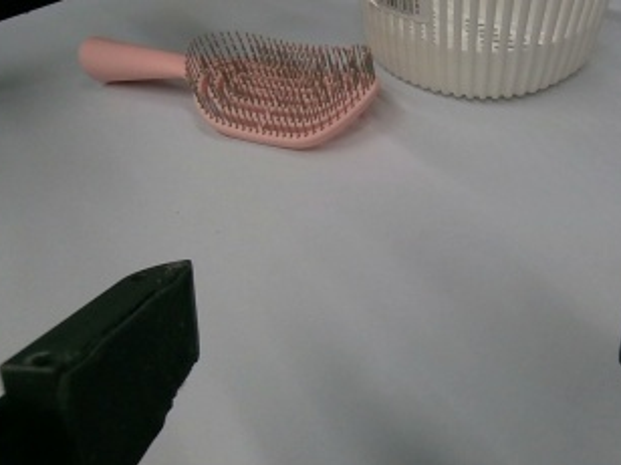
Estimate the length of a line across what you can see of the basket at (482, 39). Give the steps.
Physical size ≈ 12.8 cm
Edge pixels: (371, 49), (591, 49)
Apparent size = 591 - 371 = 220 px
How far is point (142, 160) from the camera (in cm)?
25.8
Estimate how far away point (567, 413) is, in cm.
14.2
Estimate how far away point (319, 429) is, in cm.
14.9
